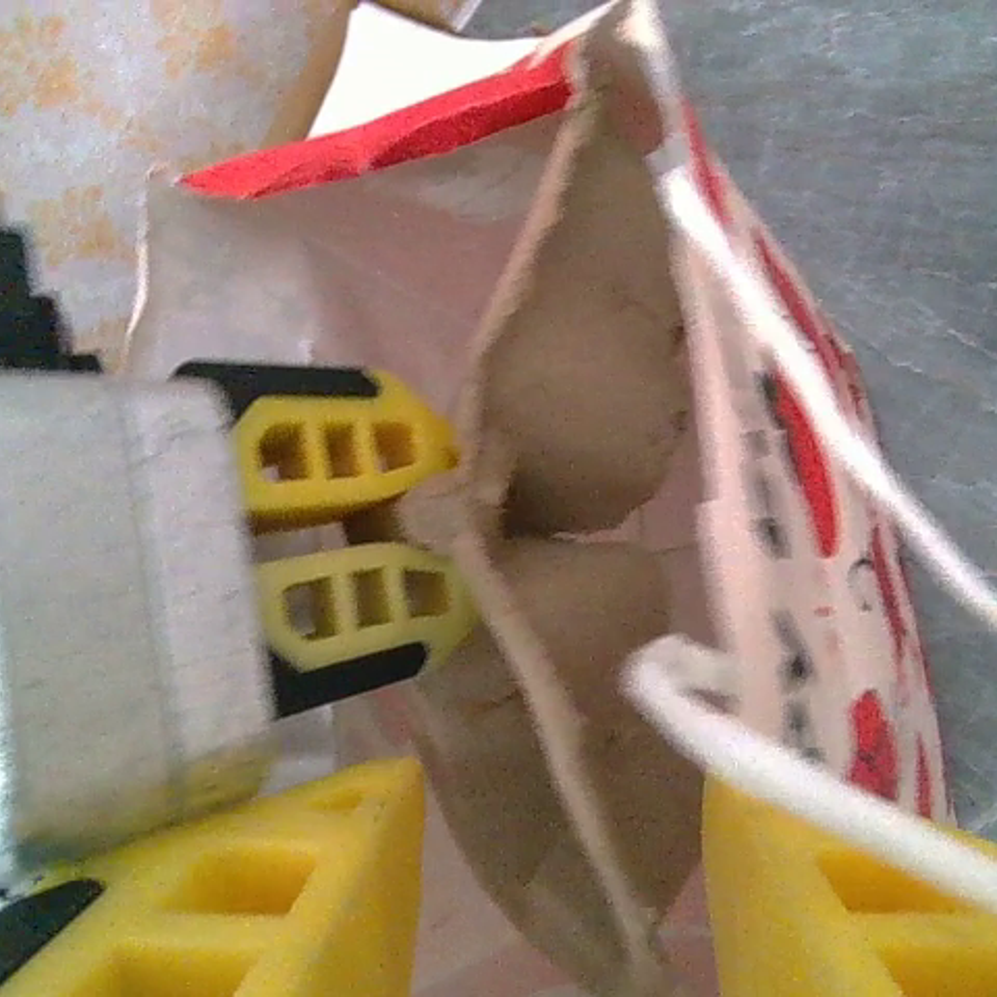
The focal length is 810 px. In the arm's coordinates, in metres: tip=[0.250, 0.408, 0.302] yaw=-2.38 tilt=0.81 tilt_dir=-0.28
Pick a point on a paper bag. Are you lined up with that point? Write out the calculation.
Paper bag: at (476, 244)
Where the gripper would land if lowered vertically: (884, 711)
Offset right in the picture: about -0.079 m
Offset up in the picture: about 0.137 m
Picture right, in the arm's axes = (cos(yaw), sin(yaw)) = (cos(-2.38), sin(-2.38)) = (-0.724, -0.690)
Picture up, in the arm's axes = (-sin(yaw), cos(yaw)) = (0.690, -0.724)
Move = offset right * picture right + offset up * picture up = -0.079 * (-0.724, -0.690) + 0.137 * (0.690, -0.724) = (0.152, -0.045) m
Goal = tip + move = (0.250, 0.408) + (0.152, -0.045) = (0.402, 0.363) m
Distance to move = sqrt(0.152^2 + (-0.045)^2) = 0.159 m
Lined up (within 0.02 m)? 0.159 >= 0.02, so no
